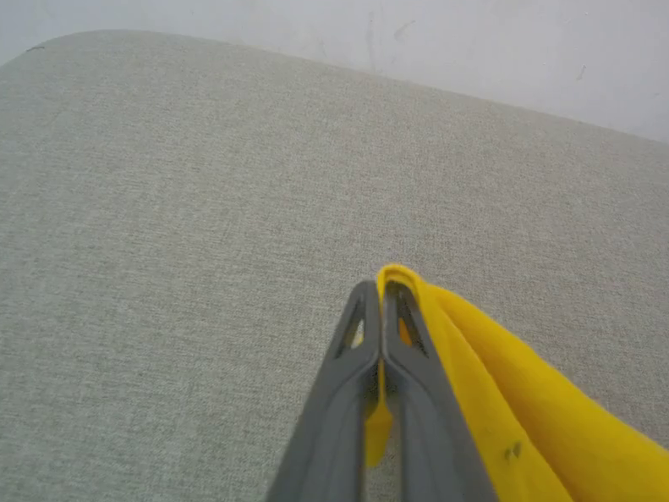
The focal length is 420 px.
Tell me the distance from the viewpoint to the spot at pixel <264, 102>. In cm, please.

31.6 cm

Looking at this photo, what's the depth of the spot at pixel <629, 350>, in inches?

7.4 in

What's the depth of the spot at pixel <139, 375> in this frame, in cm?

17.6 cm

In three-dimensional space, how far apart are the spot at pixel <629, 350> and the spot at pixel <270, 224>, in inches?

7.7 in

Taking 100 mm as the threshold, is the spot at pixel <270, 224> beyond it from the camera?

Yes

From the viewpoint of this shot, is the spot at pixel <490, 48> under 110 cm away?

Yes

